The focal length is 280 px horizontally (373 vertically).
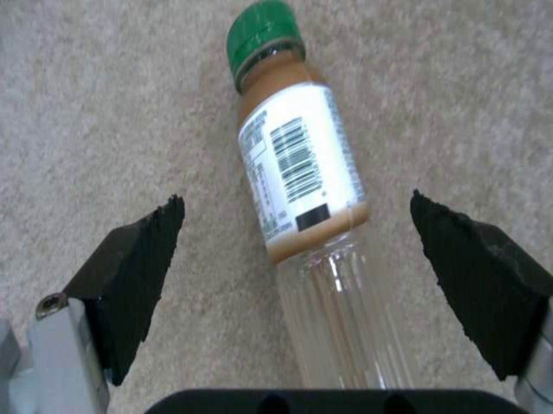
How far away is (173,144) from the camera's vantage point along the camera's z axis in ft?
0.563

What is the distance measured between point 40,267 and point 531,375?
22.0cm

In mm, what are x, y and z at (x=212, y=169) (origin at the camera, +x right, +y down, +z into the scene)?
(-39, -17, 170)

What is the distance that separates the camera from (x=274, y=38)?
0.134 metres

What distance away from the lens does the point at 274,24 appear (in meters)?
0.135

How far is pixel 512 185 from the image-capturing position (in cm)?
17.5

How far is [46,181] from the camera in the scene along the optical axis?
166 millimetres

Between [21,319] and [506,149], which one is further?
[506,149]

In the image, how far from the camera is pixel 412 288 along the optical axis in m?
0.167

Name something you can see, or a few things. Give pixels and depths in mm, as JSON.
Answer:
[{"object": "green-capped bottle", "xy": [305, 190], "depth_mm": 117}]

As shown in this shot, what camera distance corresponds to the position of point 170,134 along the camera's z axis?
0.172m

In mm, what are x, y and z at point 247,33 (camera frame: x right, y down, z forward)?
(-14, -63, 135)

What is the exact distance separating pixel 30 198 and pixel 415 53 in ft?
0.812

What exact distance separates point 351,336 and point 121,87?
17.1 centimetres

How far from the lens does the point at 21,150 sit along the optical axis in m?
0.168

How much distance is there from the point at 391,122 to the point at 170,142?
0.453 feet
